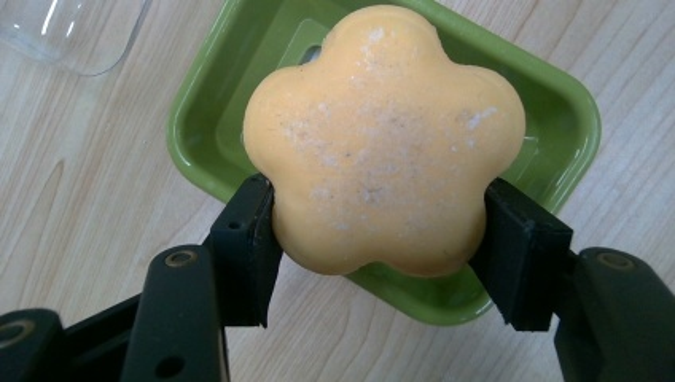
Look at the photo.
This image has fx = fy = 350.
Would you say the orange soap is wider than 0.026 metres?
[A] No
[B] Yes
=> B
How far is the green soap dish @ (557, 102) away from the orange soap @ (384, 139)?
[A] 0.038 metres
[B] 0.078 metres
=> B
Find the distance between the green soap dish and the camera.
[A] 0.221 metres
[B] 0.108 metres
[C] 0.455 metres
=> B
